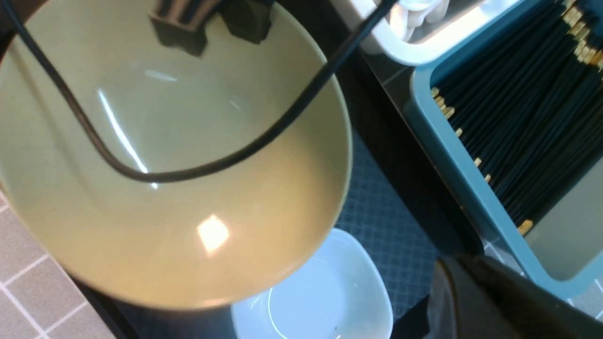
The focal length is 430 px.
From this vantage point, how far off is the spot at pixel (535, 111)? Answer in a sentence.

Looking through the camera, the spot at pixel (535, 111) is about 434 mm away.

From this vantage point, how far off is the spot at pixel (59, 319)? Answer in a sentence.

Looking through the camera, the spot at pixel (59, 319) is about 330 mm away.

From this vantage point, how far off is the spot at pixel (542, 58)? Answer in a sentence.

Looking through the camera, the spot at pixel (542, 58) is about 435 mm away.

